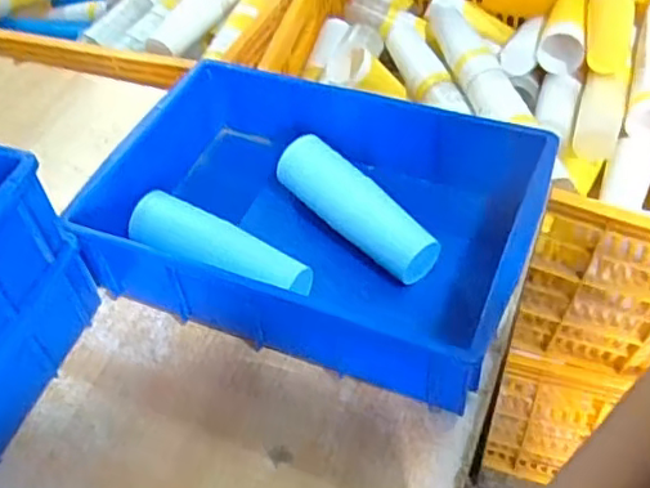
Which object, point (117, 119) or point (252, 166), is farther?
point (117, 119)

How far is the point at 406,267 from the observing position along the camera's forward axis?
690 millimetres

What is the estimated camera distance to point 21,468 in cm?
61.0

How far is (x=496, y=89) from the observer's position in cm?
96.8

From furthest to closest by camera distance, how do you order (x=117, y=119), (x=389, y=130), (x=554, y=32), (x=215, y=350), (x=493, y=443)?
(x=493, y=443) > (x=554, y=32) > (x=117, y=119) > (x=389, y=130) > (x=215, y=350)

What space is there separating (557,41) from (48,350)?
773mm

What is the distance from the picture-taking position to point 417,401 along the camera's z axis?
62.3cm

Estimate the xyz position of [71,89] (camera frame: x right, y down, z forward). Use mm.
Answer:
(-331, -202, 931)

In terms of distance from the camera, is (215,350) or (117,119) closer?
(215,350)

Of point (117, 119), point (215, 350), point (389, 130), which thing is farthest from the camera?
point (117, 119)

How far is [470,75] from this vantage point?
3.205 feet

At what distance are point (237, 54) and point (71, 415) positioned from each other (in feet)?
1.95

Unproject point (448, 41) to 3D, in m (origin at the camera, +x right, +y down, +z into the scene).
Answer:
(0.186, -0.304, 1.075)

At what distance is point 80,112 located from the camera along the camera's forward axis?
0.90 metres

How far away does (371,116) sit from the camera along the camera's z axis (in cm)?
76.0

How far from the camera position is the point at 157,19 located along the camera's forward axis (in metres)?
1.11

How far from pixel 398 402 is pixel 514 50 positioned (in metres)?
0.62

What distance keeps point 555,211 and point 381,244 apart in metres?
0.26

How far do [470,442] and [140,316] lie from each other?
33.1 centimetres

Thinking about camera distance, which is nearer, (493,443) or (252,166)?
(252,166)

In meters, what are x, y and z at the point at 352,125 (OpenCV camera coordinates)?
(0.029, -0.129, 0.778)

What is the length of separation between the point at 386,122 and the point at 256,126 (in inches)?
6.15

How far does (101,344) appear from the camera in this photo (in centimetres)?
69.1
